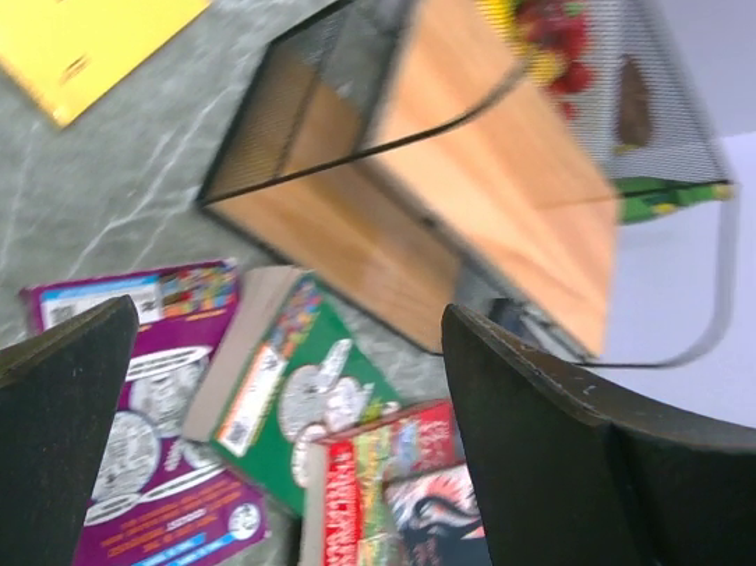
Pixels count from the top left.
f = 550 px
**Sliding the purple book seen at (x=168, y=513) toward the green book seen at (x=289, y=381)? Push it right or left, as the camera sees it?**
right

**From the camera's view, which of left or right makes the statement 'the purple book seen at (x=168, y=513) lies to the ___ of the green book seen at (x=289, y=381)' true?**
left

